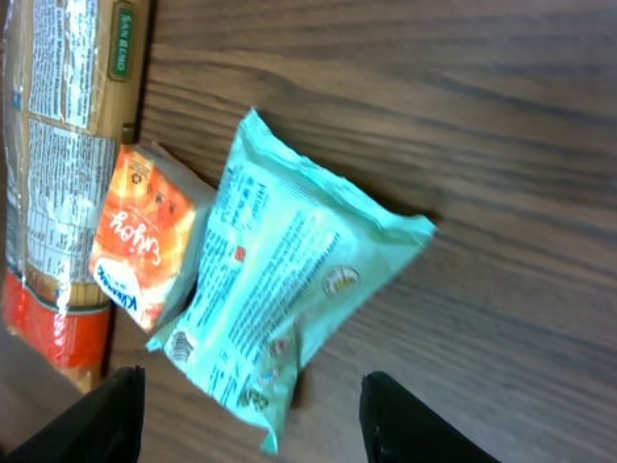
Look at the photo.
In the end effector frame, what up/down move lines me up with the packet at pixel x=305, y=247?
0.4 centimetres up.

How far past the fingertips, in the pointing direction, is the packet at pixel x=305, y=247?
Around 6.4 centimetres.

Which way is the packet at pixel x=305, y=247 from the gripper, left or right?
Right.

